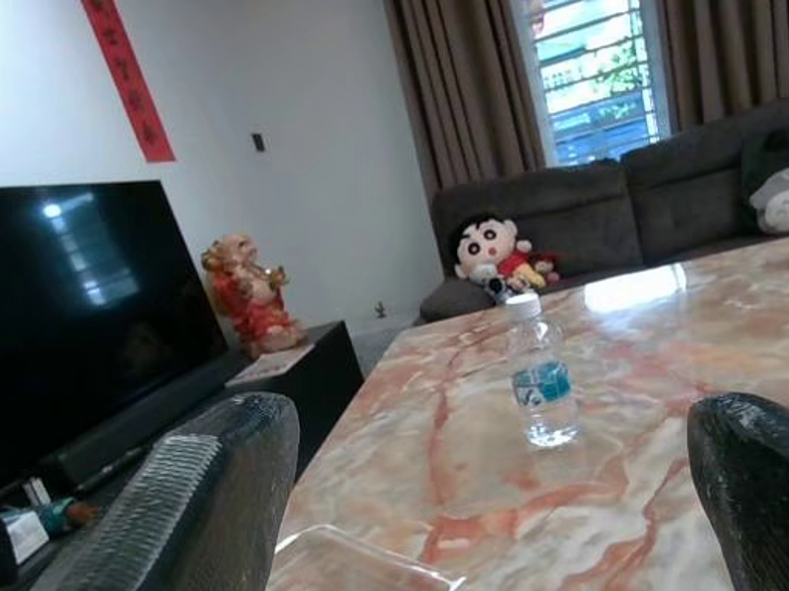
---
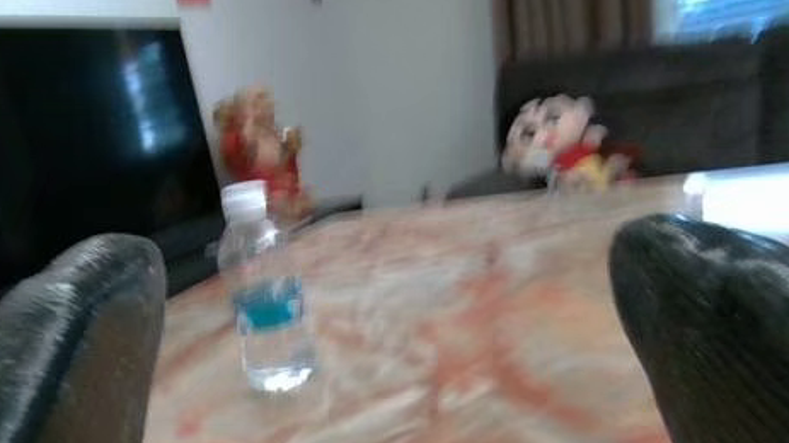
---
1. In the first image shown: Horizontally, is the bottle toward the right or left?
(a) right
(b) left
(a) right
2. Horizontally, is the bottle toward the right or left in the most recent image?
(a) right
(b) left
(b) left
